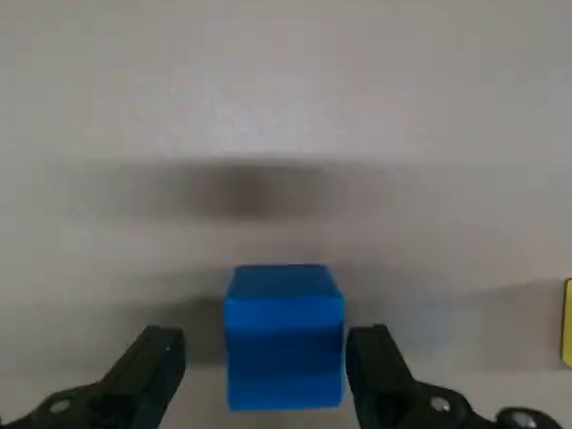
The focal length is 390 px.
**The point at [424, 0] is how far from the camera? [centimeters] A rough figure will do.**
19 centimeters.

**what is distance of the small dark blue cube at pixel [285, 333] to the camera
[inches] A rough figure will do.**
6 inches.

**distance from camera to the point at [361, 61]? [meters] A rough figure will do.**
0.19 meters.

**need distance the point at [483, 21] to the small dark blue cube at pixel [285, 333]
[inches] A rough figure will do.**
7 inches.

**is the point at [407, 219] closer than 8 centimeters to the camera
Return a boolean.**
False

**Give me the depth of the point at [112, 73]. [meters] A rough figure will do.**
0.19 meters.

